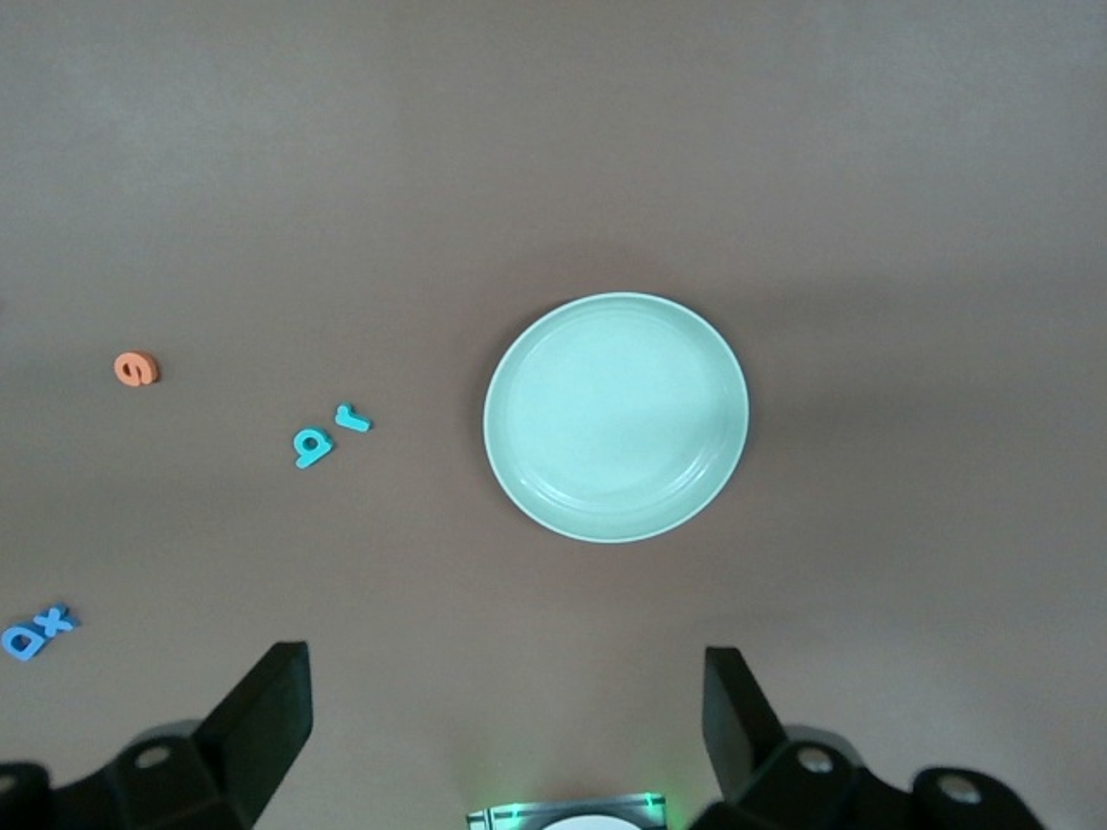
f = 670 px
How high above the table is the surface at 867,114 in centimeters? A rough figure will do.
Its height is 0cm.
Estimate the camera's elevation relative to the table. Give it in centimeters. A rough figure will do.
It's 49cm up.
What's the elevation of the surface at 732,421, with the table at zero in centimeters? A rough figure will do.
Its height is 2cm.
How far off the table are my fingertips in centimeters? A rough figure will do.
The drop is 35cm.
